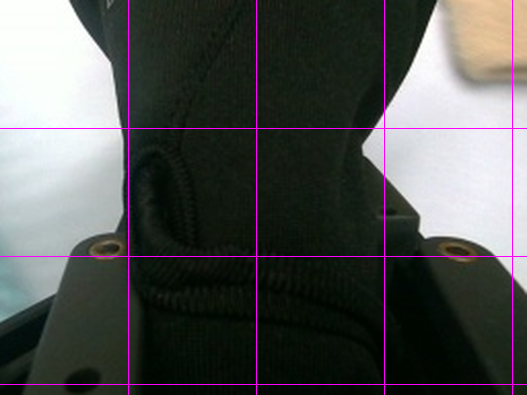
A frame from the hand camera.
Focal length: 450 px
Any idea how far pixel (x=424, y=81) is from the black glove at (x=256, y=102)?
0.211 meters
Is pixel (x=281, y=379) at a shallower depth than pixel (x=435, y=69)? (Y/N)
Y
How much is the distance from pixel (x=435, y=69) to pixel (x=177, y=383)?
0.243 meters
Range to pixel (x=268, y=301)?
0.063 meters
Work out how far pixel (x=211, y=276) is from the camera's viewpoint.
0.064 meters
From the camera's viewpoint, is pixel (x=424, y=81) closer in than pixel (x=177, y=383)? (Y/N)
N
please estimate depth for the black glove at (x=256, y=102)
0.069 meters
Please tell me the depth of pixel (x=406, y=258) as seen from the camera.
0.086 meters
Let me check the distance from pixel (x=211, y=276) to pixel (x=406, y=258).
0.040 meters
